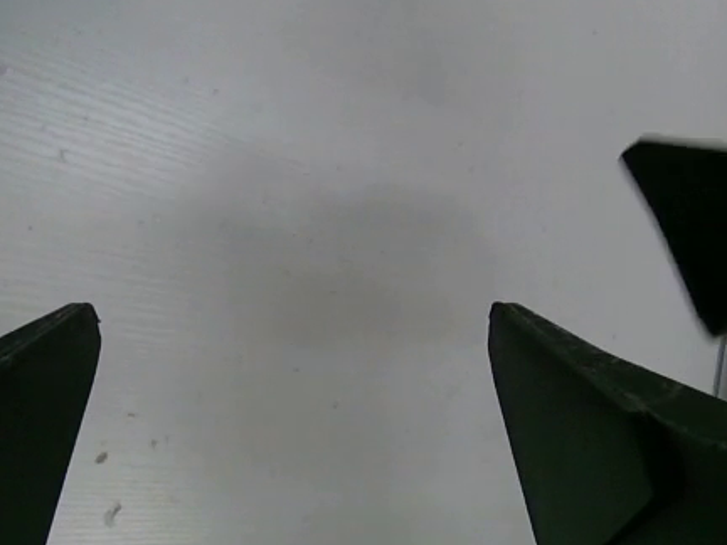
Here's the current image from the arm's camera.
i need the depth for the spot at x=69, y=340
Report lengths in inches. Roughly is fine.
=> 5 in.
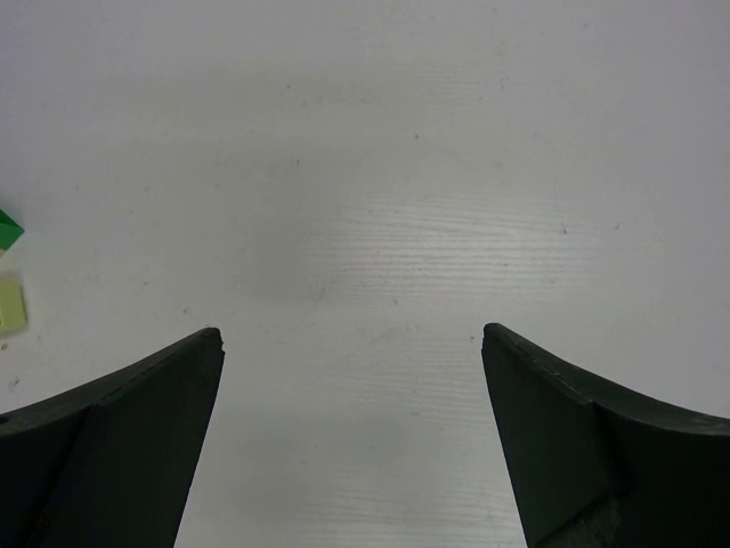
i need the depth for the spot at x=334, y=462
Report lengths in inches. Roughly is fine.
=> 12 in.
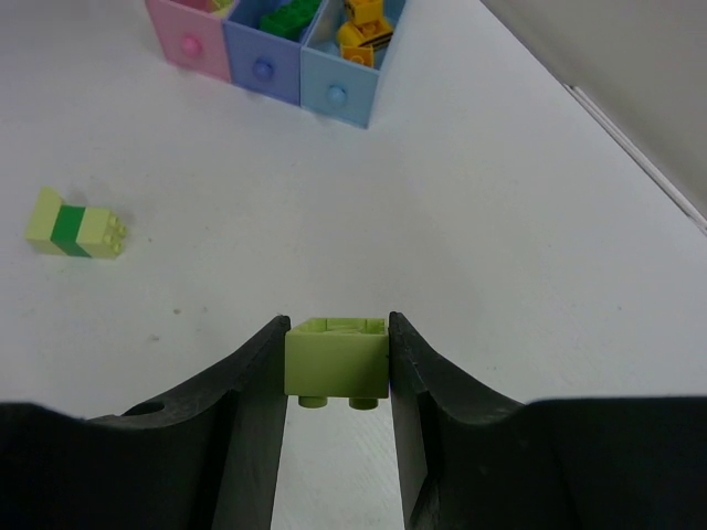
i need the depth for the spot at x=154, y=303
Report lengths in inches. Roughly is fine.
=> 14 in.
